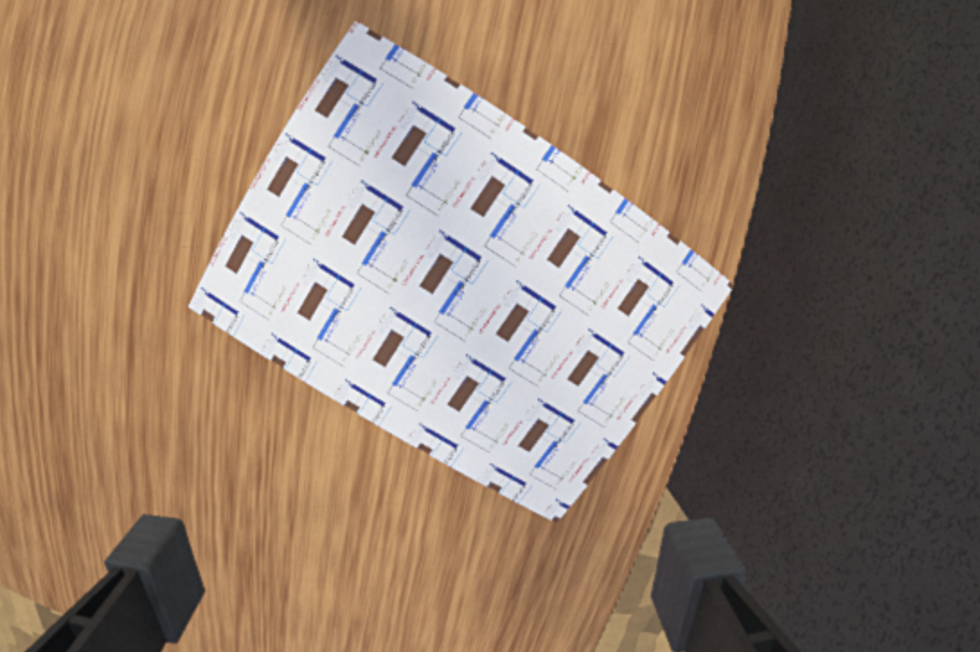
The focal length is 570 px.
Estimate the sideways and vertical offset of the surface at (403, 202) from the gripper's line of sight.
30 mm left; 47 mm up.

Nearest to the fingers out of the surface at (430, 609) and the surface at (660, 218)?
The surface at (660, 218).

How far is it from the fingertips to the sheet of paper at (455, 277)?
265 mm.

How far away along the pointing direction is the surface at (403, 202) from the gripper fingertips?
265 mm.

